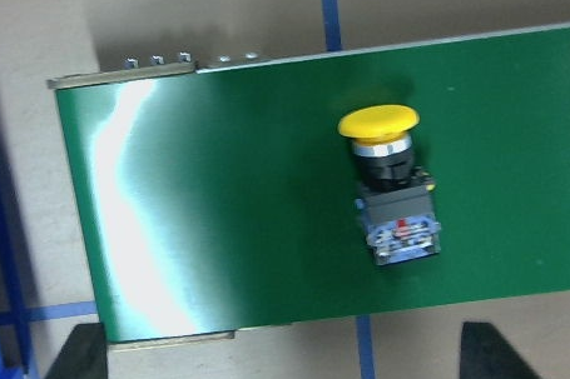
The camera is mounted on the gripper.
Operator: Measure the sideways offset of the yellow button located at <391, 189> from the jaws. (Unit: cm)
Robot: 6.4 cm to the right
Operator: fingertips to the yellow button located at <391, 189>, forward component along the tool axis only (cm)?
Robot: Approx. 14.8 cm
